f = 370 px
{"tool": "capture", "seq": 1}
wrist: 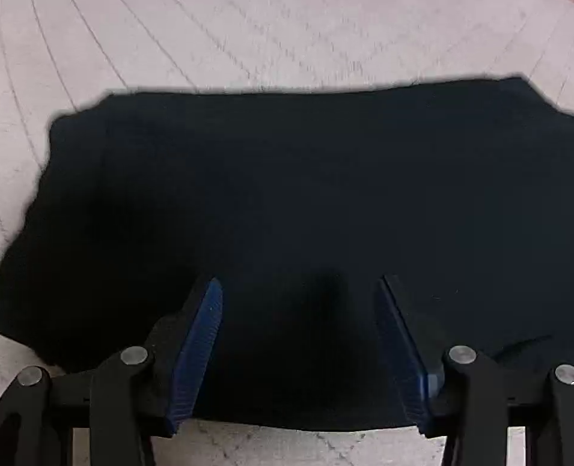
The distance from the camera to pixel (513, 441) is 14cm.
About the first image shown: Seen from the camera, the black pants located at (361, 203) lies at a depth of 16cm.
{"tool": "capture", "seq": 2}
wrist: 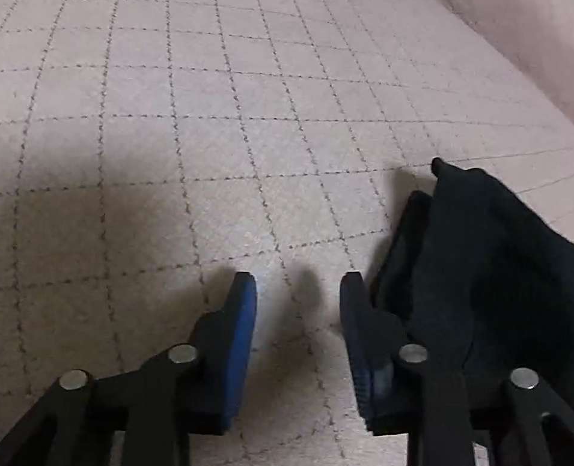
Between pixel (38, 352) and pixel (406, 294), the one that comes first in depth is pixel (38, 352).
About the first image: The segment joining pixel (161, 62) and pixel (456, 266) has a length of 21cm.
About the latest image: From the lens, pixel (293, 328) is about 14cm away.
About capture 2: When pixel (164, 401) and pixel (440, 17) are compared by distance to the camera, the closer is pixel (164, 401).
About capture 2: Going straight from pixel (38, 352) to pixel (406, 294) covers 14cm.
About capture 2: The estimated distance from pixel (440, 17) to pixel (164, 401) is 50cm.
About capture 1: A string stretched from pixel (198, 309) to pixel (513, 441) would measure 17cm.
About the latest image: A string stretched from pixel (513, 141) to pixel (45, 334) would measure 37cm.
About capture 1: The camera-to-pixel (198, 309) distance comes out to 10cm.
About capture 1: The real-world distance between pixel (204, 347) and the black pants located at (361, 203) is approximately 10cm.
